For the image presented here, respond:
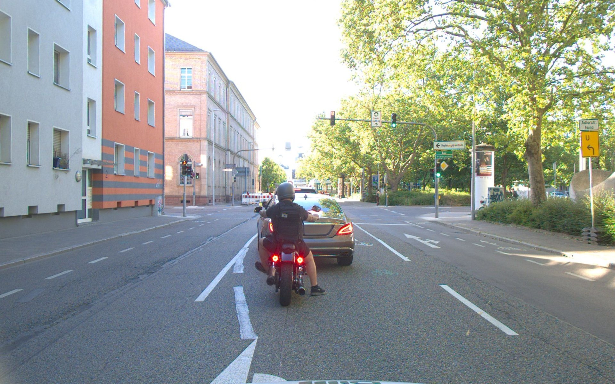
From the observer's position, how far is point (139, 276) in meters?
9.56

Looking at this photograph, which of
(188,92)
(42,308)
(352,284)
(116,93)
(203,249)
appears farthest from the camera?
(188,92)

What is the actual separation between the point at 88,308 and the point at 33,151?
11.5 m

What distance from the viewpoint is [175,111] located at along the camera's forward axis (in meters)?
48.1

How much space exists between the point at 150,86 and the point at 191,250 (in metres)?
17.5

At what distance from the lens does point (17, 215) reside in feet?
50.0

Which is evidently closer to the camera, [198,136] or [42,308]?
[42,308]

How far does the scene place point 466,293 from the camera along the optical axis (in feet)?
26.2

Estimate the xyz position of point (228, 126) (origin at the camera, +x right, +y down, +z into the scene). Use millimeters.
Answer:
(-9819, -7000, 60599)

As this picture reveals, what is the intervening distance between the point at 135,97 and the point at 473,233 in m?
17.3

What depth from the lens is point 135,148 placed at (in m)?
25.8

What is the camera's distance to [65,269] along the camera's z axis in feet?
33.8

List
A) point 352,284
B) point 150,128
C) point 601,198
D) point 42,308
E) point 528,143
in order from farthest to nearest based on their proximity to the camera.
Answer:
point 150,128, point 528,143, point 601,198, point 352,284, point 42,308

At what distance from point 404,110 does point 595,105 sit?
92.9ft

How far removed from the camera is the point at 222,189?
5710cm

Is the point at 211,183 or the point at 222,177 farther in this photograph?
the point at 222,177

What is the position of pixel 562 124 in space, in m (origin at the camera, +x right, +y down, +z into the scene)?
(10.65, -2.61, 22.06)

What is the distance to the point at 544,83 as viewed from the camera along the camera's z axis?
2027 centimetres

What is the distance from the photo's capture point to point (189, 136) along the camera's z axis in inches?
1906

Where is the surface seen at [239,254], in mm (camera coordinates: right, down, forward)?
(-1778, 1517, 12578)

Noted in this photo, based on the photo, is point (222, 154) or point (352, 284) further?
point (222, 154)

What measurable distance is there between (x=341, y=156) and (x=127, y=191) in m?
50.2

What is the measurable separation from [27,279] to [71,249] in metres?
4.52
